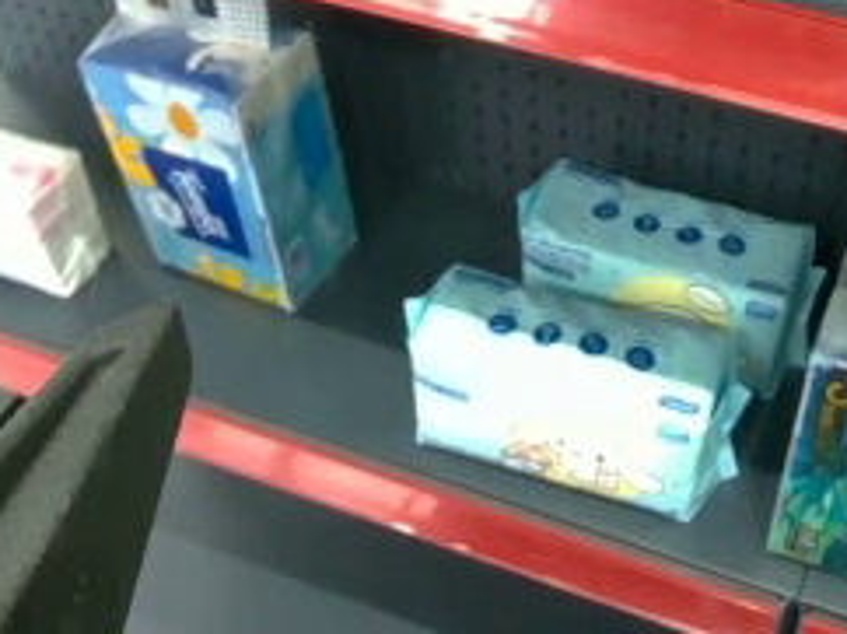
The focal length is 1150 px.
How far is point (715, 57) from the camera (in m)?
0.432
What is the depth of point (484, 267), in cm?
88.0
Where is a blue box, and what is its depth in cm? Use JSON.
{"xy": [211, 106], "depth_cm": 72.9}
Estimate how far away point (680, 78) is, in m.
0.437
